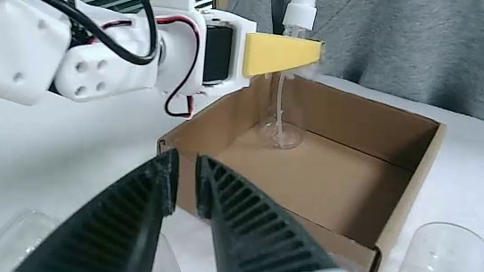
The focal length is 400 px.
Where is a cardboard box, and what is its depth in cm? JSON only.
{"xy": [350, 183], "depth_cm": 32.6}
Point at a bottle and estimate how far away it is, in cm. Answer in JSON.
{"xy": [282, 132], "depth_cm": 36.7}
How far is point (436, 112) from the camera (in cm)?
43.4
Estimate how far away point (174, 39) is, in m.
0.213
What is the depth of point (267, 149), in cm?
35.9
